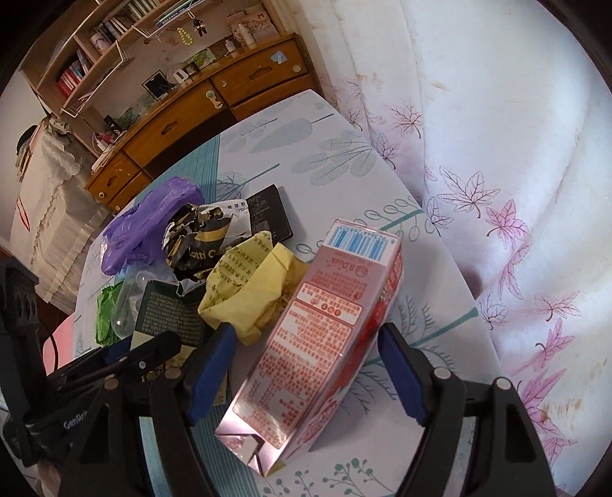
What's the depth to the black flat box near (267, 213) (cm)? Answer in a sentence. Answer: The camera is separated from the black flat box near (267, 213) by 19.7 centimeters.
What's the spatial distance between the spot at (264, 436) and the black flat box near (267, 213) (cm)? Answer in a sentence. Answer: distance from the spot at (264, 436) to the black flat box near (267, 213) is roughly 16.6 centimeters
How far back from the lens is the pink juice carton near (321, 344) (cm)? Answer in a sentence. Answer: From the viewpoint of this photo, the pink juice carton near (321, 344) is 9.6 centimeters away.
Looking at this photo, what's the depth of the leaf-patterned cloth near (337, 152) (cm)? Answer in a sentence. Answer: The z-distance from the camera to the leaf-patterned cloth near (337, 152) is 21.9 centimeters.
Guess how far the spot at (434, 339) is from the lens. I need it in cm. Answer in a sentence. Answer: The z-distance from the camera to the spot at (434, 339) is 12.3 centimeters.
How far is it from the leaf-patterned cloth near (337, 152) over to the pink juice carton near (321, 344) (cm)? Answer in a sentence. Answer: The direct distance between the leaf-patterned cloth near (337, 152) and the pink juice carton near (321, 344) works out to 19.3 centimeters.
